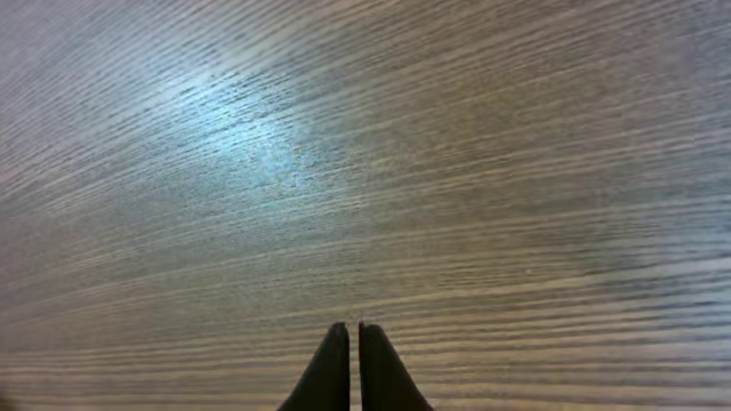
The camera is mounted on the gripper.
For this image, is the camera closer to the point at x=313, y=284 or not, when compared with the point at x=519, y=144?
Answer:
no
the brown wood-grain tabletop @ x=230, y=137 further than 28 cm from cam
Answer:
no
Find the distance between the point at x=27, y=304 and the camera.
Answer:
28.9 cm
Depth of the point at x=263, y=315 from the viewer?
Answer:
20.4 cm
